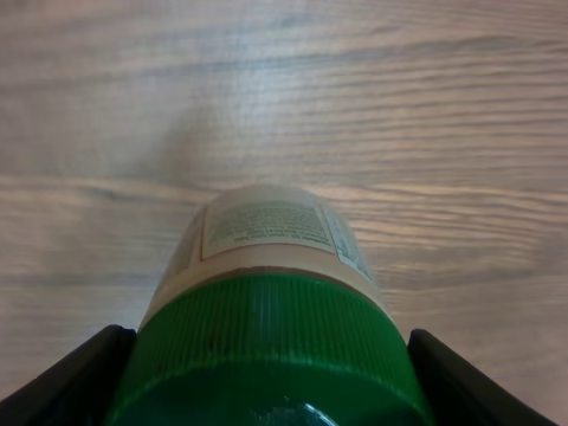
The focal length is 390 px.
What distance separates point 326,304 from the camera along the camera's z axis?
7.4 centimetres

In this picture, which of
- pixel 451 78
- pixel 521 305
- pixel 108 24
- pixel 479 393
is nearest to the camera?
pixel 479 393

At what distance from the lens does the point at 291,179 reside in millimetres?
297

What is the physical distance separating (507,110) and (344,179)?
5.72 inches

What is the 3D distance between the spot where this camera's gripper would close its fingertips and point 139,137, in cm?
21.8

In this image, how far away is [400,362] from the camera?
2.91 inches

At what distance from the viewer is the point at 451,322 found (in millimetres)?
355

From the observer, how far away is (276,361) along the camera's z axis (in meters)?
0.061

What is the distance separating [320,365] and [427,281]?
0.304m

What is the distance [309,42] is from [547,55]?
7.70 inches

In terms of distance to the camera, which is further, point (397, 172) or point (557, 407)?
point (557, 407)

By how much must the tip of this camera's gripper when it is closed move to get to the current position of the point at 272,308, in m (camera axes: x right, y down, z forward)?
(0.004, -0.017, -0.025)

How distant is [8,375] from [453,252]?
1.239 feet

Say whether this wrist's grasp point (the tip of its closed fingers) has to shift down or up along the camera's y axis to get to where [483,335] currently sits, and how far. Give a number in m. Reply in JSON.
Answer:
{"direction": "down", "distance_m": 0.080}

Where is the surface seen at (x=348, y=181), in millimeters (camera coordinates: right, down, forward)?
(50, -25, 306)

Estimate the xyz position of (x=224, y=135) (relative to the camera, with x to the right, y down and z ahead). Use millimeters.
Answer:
(-44, -57, 280)

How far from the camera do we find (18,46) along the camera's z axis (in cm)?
24.2

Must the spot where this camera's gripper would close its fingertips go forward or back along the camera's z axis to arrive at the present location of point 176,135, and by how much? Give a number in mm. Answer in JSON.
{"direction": "forward", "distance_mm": 179}

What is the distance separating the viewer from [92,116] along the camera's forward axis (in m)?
0.260

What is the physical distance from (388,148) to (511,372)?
25.9 cm

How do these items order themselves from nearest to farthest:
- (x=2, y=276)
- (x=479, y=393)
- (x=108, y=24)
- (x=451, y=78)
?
(x=479, y=393) < (x=108, y=24) < (x=2, y=276) < (x=451, y=78)

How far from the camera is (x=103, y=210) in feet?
0.903

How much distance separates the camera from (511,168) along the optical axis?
1.088 ft

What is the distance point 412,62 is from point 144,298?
0.274m

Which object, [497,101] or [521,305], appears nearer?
[497,101]

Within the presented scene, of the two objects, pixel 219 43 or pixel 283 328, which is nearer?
pixel 283 328

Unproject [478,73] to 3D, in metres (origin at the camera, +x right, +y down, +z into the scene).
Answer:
(0.152, -0.109, 0.308)
